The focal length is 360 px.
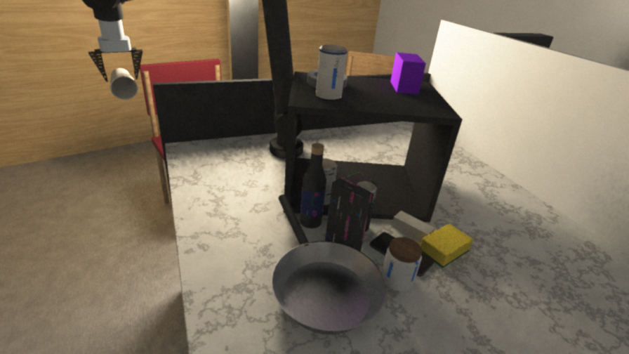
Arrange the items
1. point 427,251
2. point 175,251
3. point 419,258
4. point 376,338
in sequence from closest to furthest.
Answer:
point 376,338 → point 419,258 → point 427,251 → point 175,251

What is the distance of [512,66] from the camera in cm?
121.0

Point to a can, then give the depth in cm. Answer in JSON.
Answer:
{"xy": [330, 71], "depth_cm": 85.7}

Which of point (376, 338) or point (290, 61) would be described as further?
point (290, 61)

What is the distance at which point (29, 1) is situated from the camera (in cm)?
213.1

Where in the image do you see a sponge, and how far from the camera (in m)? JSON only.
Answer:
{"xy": [446, 245], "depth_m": 0.883}

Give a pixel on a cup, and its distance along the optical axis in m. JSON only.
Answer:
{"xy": [123, 84], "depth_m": 1.156}

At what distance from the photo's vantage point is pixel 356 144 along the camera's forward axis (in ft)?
4.648

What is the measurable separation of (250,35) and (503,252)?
81.21 inches

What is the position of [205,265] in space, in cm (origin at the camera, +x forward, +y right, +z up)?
(82.1, -24.8, -20.0)

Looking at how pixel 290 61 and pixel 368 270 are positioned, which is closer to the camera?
pixel 368 270

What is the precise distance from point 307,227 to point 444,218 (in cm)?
40.4

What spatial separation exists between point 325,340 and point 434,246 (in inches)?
14.20

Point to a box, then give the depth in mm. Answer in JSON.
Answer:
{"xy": [347, 213], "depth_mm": 827}

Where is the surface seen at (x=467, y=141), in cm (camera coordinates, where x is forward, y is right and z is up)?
(144.0, 60.9, 14.1)

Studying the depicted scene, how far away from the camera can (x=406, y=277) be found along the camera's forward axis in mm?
773

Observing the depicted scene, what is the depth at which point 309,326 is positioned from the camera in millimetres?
660

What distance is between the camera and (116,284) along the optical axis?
1.698 metres

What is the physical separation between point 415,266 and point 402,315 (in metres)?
0.104

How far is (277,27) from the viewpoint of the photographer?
1.060 meters

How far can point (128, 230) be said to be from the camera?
2.018 m
